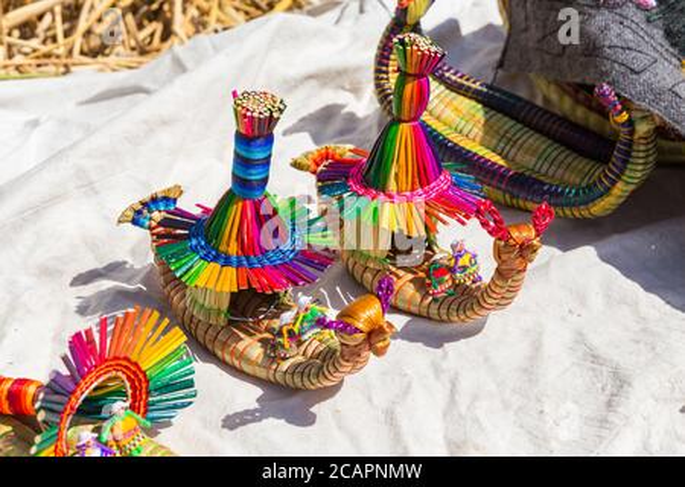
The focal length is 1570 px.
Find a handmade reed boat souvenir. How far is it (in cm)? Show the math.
Pixel: (259, 271)
Edge pixels: (235, 95), (326, 384)
Size in pixels = √((326 - 235)² + (384 - 95)²) = 303 px
Actual size ≈ 22.0 cm
Depth = focal length · actual size / size in pixels = 1570 · 22.0 / 303 = 114.0 cm
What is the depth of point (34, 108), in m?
1.523
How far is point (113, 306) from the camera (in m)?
1.235
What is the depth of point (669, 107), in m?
1.233
